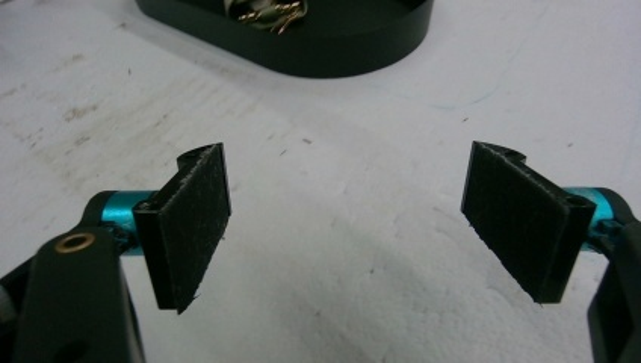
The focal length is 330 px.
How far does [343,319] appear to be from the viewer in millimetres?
125

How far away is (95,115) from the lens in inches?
8.38

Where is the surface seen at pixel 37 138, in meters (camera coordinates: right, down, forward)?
(-0.177, -0.027, 0.203)

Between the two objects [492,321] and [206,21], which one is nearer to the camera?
[492,321]

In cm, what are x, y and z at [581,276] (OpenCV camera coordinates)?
(10.2, 3.7, 12.7)

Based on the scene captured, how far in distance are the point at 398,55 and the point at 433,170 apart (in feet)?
0.311

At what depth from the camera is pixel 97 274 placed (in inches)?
2.20

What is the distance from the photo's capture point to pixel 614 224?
74 mm

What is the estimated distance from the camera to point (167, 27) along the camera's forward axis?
0.279 meters

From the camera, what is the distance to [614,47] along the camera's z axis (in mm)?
213

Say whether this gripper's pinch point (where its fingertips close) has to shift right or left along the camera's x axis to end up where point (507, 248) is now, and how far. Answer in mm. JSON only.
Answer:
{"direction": "right", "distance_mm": 42}

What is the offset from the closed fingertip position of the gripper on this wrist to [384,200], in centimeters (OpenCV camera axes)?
(2.2, 0.3, 4.3)

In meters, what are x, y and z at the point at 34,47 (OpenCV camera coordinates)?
(-0.242, -0.113, 0.276)

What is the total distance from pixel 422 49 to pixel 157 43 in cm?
20.6

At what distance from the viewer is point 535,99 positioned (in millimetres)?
190

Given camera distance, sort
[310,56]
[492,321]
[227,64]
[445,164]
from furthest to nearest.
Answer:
[227,64], [310,56], [445,164], [492,321]

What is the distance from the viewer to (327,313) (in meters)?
0.126

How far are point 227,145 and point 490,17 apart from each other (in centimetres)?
21.9

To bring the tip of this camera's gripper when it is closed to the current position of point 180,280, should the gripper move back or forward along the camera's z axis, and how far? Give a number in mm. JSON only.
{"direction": "back", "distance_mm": 39}

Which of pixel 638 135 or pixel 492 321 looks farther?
pixel 638 135

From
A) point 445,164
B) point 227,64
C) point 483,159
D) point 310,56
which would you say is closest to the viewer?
point 483,159

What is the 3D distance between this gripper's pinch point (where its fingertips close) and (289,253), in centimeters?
4.5

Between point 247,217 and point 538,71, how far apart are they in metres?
0.198

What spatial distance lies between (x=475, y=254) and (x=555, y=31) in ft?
0.639

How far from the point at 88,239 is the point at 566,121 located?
0.710 ft

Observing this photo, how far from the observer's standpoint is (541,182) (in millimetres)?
78
